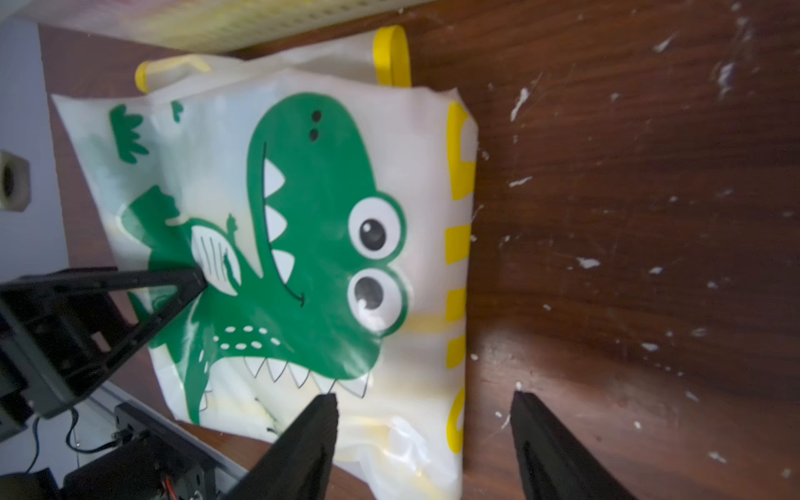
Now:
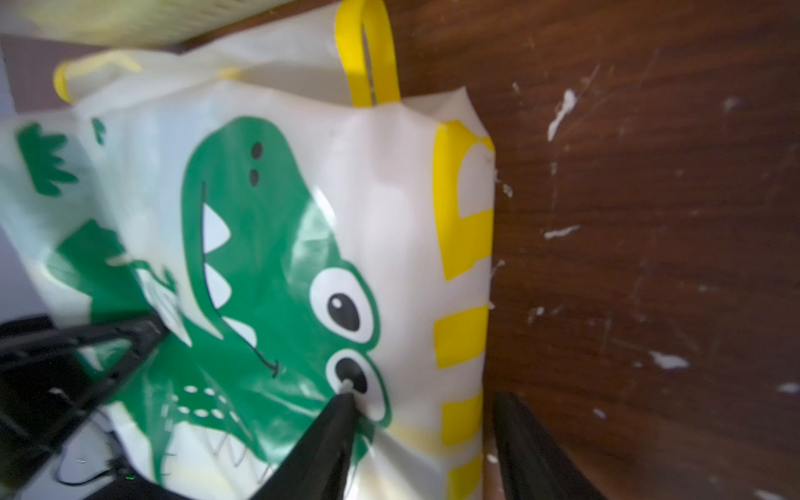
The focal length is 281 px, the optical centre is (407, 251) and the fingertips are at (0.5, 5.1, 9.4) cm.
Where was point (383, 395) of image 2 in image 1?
[401, 294]
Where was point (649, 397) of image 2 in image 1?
[577, 290]
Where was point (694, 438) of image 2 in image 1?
[605, 313]
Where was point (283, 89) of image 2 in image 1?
[340, 76]
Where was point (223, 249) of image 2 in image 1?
[280, 192]
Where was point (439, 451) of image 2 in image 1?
[442, 329]
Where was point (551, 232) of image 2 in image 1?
[513, 182]
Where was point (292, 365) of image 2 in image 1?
[319, 291]
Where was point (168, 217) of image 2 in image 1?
[232, 173]
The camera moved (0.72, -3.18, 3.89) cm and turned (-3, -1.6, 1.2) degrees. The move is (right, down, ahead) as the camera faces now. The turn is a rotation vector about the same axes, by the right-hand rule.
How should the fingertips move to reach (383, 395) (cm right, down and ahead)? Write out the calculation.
In image 1: (401, 294)
Lens distortion: small
With the camera's turn undone = (401, 294) rotated by (3, 1.6, -1.2) degrees = (410, 279)
Parallax in y = 279 - 395 = -116 px
Pixels from centre = 279 - 251 = 28 px
Depth = (focal length * move down - pixels from centre * move ahead) / parallax = (281 * (-3.18) - 28 * 3.89) / (-116) = (-893.58 - 108.92) / (-116) = -1002.5 / (-116) = 8.6 cm
Right of the camera: about -0.8 cm
Down from the camera: about 4.1 cm
Offset = (right, down, depth) - fingertips = (-0.8, 4.1, 8.6) - (0.5, 5.1, 9.4) = (-1.3, -1.0, -0.8) cm
Would closing now pinch that exact spot? maybe
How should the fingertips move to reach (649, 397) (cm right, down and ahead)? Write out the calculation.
In image 1: (577, 290)
Lens distortion: small
With the camera's turn undone = (577, 290) rotated by (3, 1.6, -1.2) degrees = (588, 272)
Parallax in y = 272 - 397 = -125 px
Pixels from centre = 272 - 251 = 21 px
Depth = (focal length * move down - pixels from centre * move ahead) / parallax = (281 * (-3.18) - 21 * 3.89) / (-125) = (-893.58 - 81.69) / (-125) = -975.27 / (-125) = 7.8 cm
Right of the camera: about 6.8 cm
Down from the camera: about 3.8 cm
Offset = (right, down, depth) - fingertips = (6.8, 3.8, 7.8) - (0.5, 5.1, 9.4) = (6.3, -1.3, -1.6) cm
Would closing now pinch that exact spot? no
